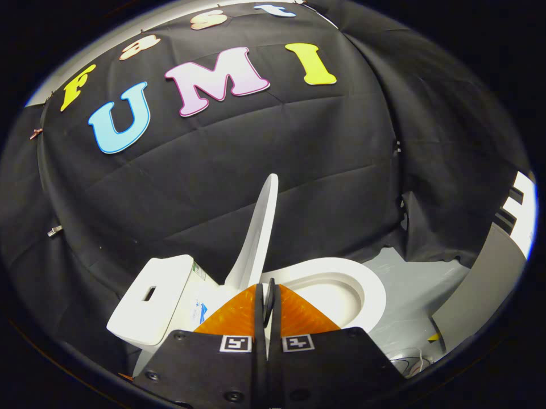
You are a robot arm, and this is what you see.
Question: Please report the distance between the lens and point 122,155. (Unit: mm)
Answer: About 544 millimetres

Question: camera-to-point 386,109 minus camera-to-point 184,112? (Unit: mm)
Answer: About 132 millimetres

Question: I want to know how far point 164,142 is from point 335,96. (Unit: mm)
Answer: About 729 millimetres

